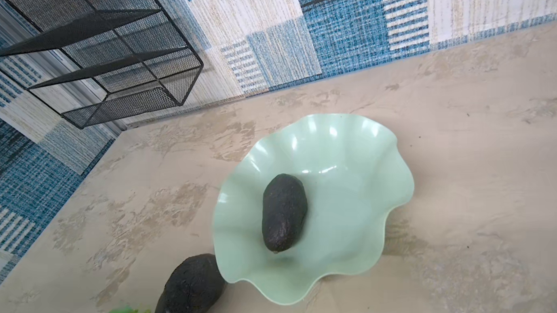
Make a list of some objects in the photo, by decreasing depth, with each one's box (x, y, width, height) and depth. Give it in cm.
black wire shelf: [30, 47, 156, 42]; 54.6 cm
pale green bowl: [213, 114, 201, 191]; 35.2 cm
dark avocado: [262, 174, 46, 78]; 31.0 cm

